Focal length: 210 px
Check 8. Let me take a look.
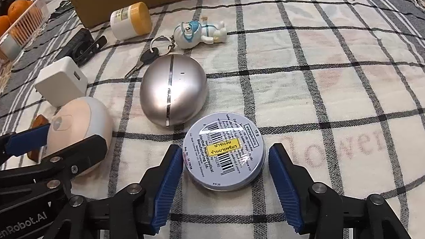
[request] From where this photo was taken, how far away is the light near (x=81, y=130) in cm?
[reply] 12.2
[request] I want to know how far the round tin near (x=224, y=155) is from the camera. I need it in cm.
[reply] 11.1
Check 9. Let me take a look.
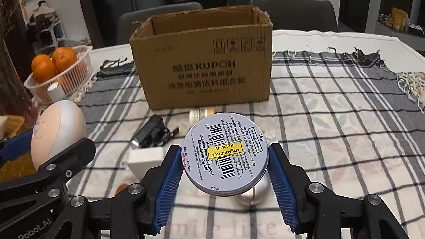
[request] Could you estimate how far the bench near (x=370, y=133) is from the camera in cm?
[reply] 29.4
